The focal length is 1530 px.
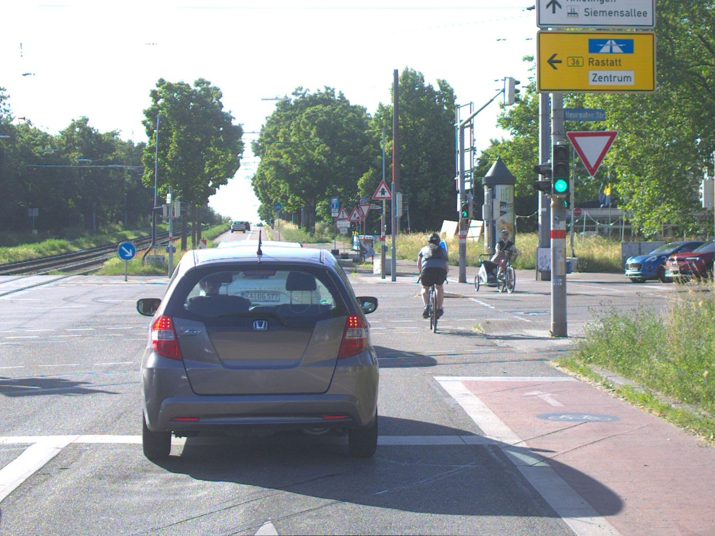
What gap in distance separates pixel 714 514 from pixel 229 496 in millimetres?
2935

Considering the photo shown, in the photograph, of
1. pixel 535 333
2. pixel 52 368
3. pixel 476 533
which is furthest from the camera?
pixel 535 333

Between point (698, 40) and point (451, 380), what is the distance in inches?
2422

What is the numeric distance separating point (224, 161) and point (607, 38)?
5578 centimetres

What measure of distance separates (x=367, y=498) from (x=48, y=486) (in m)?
2.07

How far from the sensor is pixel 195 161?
74995mm

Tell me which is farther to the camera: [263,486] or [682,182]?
[682,182]

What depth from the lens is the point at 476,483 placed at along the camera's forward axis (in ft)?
33.1

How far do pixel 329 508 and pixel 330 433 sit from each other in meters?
1.13

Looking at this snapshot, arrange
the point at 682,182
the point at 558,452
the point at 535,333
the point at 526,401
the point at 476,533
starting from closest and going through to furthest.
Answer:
the point at 476,533 → the point at 558,452 → the point at 526,401 → the point at 535,333 → the point at 682,182

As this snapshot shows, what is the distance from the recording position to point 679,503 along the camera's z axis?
9415mm

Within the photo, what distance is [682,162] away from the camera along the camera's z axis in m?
72.6

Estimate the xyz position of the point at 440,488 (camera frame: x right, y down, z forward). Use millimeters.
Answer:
(537, 1420, 9912)

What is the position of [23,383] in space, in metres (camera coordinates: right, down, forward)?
(-3.75, 1.29, 17.21)

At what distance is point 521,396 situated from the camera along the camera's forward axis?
15.8 m

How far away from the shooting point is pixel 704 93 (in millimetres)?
69851

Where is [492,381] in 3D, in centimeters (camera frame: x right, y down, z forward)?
(152, 127, 1728)

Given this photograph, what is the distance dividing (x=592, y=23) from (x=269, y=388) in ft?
52.7

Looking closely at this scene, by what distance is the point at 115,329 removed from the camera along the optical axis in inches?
1051

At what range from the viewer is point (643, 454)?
38.0 ft

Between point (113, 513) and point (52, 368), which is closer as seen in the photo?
point (113, 513)

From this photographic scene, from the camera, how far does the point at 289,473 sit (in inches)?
411

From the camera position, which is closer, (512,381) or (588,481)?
(588,481)
